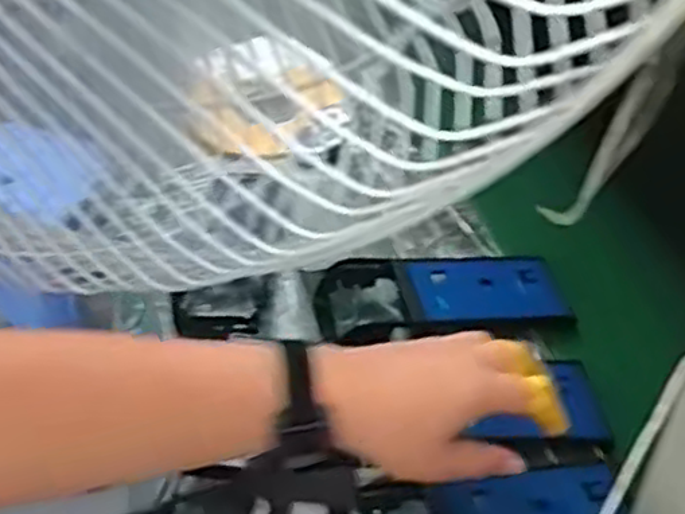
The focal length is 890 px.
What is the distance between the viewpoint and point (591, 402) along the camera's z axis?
711 mm

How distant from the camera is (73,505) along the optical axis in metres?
0.604

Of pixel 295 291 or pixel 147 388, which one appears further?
pixel 295 291

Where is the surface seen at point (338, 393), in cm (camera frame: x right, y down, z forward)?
(-0.2, 7.4, 48.4)

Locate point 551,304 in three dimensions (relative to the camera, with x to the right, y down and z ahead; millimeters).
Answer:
(175, 40, 751)

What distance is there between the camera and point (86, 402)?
0.454 m

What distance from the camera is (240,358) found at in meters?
0.485

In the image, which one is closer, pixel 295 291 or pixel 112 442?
pixel 112 442

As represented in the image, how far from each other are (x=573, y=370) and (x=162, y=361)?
1.224ft

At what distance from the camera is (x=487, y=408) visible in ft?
1.661

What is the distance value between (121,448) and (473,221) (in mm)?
465

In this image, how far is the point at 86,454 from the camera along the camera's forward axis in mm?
464

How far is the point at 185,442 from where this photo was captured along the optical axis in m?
0.477

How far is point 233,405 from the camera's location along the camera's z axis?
0.474 meters

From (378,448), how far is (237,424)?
0.081 metres

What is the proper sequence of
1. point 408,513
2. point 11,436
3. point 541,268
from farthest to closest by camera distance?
point 541,268 → point 408,513 → point 11,436

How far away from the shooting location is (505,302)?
0.760 meters

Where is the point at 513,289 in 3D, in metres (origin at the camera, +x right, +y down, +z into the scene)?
(0.146, 0.028, 0.763)

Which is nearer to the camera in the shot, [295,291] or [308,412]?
[308,412]

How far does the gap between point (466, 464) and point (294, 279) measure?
31.7cm

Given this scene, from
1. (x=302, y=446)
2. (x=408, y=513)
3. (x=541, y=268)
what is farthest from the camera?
(x=541, y=268)

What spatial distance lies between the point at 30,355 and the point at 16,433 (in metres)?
0.039

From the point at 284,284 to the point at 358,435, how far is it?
0.316m
